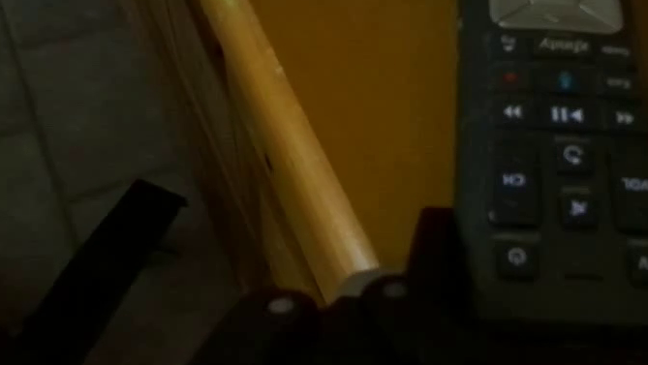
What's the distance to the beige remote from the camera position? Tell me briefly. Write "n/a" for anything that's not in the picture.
n/a
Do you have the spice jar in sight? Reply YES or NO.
NO
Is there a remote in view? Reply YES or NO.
YES
